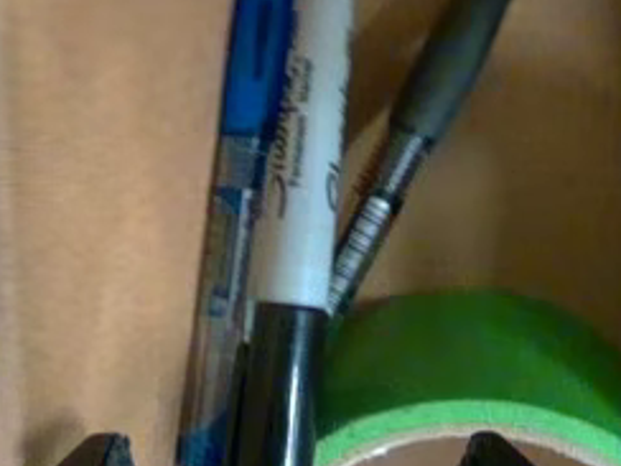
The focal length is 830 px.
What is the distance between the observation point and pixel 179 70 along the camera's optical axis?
11.8 cm

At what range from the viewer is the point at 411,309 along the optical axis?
176 millimetres

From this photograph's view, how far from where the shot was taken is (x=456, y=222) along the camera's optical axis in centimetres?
17.7

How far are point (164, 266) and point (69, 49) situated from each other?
0.141 ft

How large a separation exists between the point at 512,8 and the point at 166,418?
0.101 meters

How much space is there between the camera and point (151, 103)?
11.2cm

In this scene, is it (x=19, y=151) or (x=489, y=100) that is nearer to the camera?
(x=19, y=151)

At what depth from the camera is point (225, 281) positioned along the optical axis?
13.9 centimetres

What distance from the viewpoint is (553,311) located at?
0.177 m

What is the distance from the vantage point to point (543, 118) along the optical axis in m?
0.167

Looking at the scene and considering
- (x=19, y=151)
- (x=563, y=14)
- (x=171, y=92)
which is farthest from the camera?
(x=563, y=14)

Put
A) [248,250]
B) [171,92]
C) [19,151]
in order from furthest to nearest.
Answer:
[248,250]
[171,92]
[19,151]

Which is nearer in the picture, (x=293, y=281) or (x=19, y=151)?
(x=19, y=151)

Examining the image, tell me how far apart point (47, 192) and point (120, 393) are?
0.039 metres

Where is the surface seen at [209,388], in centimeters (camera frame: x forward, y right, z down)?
(14.3, -1.7, 2.6)

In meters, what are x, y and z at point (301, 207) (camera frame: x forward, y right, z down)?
(0.135, -0.001, -0.004)

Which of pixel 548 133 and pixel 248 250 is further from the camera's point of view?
pixel 548 133

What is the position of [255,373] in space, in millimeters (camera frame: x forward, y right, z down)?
(139, -9, 23)

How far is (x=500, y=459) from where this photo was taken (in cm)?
8.5

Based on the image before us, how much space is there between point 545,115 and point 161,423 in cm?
9.5

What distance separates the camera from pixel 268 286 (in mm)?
136

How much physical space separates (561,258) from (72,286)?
0.109 meters

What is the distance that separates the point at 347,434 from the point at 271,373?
0.060 feet
